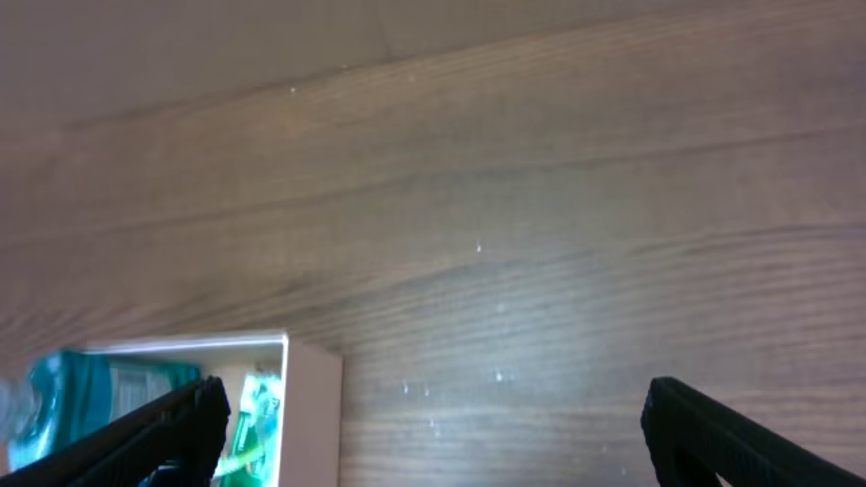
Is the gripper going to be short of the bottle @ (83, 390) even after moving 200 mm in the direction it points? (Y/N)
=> N
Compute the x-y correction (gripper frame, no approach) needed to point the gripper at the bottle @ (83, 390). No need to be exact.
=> The gripper should go 22 cm to the left and 13 cm down.
